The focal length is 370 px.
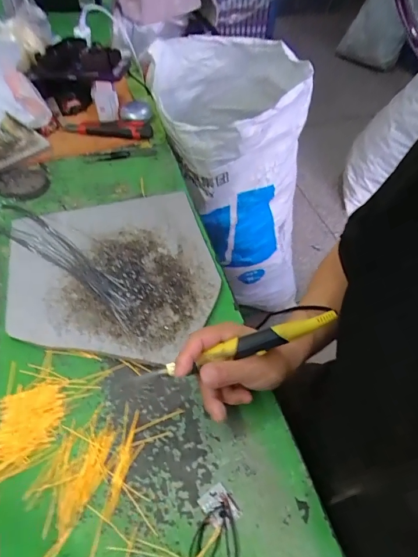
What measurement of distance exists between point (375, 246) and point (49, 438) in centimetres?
39.9

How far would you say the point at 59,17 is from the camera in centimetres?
122.0

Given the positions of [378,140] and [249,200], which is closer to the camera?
[249,200]

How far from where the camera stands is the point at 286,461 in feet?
1.168

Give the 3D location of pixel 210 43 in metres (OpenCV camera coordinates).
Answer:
(0.003, -0.517, 0.821)

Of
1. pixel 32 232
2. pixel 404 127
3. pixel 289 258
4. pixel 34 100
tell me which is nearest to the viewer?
pixel 32 232

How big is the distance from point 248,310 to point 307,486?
0.927 m

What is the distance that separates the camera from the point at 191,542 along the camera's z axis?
12.29 inches

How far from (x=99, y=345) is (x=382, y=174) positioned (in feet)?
4.672

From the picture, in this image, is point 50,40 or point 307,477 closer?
point 307,477

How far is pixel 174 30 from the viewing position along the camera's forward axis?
1.356 metres

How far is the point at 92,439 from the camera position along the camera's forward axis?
36.1cm

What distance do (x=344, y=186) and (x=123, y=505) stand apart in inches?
65.19

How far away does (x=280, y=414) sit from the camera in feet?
1.245

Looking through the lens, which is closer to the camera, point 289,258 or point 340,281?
point 340,281

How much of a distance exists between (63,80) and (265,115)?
0.391 metres

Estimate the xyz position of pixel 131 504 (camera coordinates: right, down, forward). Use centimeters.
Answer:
(-6.8, 19.9, 32.8)

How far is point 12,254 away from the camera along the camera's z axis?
49.0 cm

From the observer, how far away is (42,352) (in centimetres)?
41.8

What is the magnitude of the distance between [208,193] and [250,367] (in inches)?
18.34

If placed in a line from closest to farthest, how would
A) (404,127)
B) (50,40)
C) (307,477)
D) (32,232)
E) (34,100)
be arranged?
1. (307,477)
2. (32,232)
3. (34,100)
4. (50,40)
5. (404,127)

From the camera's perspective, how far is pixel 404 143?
1.398 meters

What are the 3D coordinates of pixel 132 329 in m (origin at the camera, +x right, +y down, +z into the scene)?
(-0.087, 0.059, 0.426)
